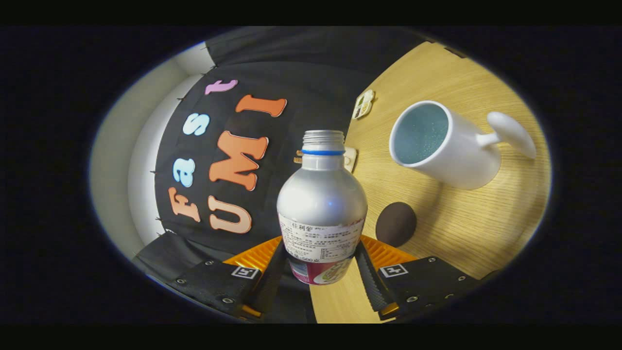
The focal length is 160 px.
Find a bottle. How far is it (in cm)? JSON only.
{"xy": [322, 201], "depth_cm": 9.2}
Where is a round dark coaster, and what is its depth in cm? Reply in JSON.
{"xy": [396, 224], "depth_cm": 24.5}
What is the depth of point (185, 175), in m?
0.831
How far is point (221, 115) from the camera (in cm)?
76.2
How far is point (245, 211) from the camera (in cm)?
92.1
